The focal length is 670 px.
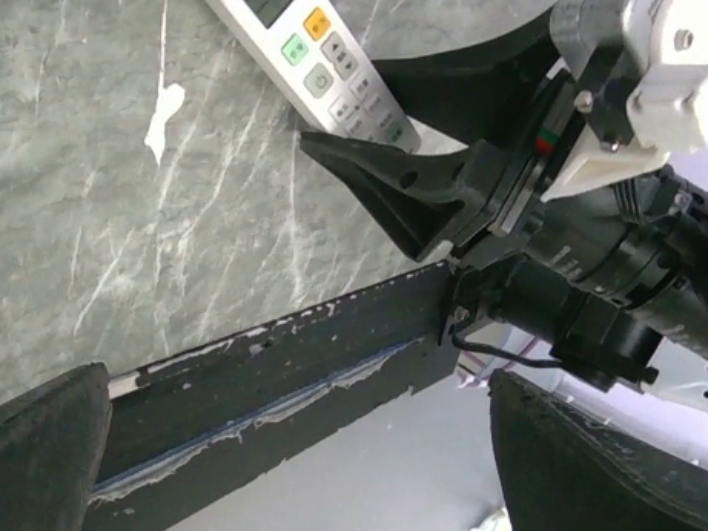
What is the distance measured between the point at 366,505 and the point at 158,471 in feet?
0.94

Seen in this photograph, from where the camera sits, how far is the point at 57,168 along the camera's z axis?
24.7 cm

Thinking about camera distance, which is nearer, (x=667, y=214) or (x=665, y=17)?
(x=665, y=17)

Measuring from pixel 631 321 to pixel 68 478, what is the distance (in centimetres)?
46.7

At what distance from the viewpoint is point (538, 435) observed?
0.11m

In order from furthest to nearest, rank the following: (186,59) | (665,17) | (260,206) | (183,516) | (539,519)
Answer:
(183,516)
(260,206)
(186,59)
(665,17)
(539,519)

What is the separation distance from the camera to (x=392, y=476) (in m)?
0.60

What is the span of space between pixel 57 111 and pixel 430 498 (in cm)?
59.0

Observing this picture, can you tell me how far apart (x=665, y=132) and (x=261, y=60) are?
0.16 m

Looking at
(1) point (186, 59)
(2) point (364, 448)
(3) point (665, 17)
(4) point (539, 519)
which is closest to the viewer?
(4) point (539, 519)

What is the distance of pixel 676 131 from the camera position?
0.19m

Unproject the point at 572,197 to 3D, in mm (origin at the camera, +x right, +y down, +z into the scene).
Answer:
(80, -25, 248)

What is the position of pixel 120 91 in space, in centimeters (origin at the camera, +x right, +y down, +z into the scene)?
(-9.0, -6.7, 25.5)

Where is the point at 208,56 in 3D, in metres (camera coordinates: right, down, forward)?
(-0.061, -0.087, 0.279)

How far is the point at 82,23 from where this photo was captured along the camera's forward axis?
23.4 cm

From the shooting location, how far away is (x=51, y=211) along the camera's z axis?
0.826 feet

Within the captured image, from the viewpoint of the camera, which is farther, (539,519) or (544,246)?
(544,246)

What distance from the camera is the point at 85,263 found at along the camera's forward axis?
0.891ft

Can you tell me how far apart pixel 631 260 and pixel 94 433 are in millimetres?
201

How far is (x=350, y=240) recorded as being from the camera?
40.8 centimetres

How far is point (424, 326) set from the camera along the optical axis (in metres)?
0.53

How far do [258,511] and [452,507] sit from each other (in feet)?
1.27
